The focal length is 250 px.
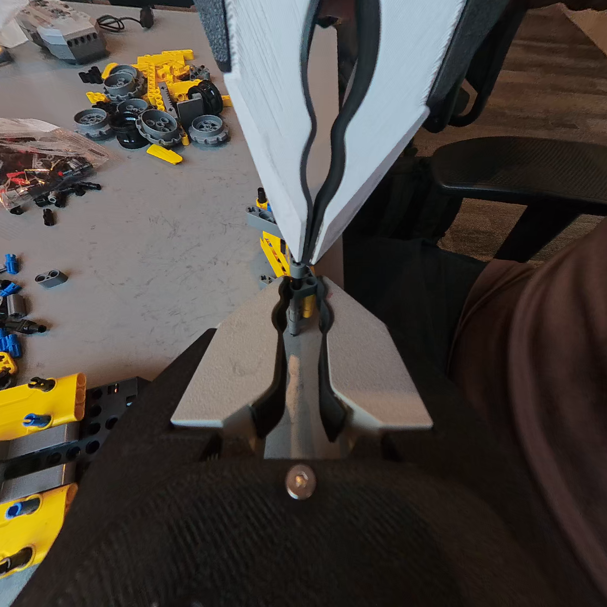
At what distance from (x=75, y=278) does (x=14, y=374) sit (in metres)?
0.070

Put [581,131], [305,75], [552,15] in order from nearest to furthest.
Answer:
[305,75]
[581,131]
[552,15]

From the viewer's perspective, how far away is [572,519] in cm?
14.9

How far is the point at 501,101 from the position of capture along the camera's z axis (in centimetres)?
169.9

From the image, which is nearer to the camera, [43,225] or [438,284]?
[43,225]

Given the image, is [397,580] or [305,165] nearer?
[397,580]

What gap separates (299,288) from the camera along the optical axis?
130 mm

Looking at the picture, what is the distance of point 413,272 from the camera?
11.91 inches

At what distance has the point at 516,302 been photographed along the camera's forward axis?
227 millimetres

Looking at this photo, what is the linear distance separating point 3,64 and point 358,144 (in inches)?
20.54

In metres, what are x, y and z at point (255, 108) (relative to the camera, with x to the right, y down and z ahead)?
(-0.014, -0.056, 0.073)

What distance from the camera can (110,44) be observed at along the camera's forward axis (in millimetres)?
356

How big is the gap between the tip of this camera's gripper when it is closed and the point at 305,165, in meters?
0.073

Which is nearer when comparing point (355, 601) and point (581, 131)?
point (355, 601)

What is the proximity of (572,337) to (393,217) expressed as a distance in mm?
601

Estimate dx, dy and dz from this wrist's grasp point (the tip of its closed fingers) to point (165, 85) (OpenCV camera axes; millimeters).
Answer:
(-146, -216, 118)

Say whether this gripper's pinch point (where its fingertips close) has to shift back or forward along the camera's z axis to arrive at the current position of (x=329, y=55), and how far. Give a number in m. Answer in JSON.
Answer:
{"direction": "forward", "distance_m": 0.218}

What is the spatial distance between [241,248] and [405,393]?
17.2cm

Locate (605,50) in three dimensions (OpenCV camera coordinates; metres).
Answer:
(2.507, -2.097, 2.113)

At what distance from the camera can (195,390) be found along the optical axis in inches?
2.82

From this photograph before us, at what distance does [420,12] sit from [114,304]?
0.696 feet

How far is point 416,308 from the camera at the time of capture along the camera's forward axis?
285 millimetres

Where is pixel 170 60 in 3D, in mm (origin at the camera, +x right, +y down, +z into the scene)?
(-171, -314, 329)

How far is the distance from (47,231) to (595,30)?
4.068 m

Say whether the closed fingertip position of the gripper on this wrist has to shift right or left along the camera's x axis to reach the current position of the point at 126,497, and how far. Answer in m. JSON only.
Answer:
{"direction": "left", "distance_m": 0.035}

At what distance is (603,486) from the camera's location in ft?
0.454

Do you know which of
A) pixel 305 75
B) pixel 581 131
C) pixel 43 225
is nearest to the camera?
pixel 305 75
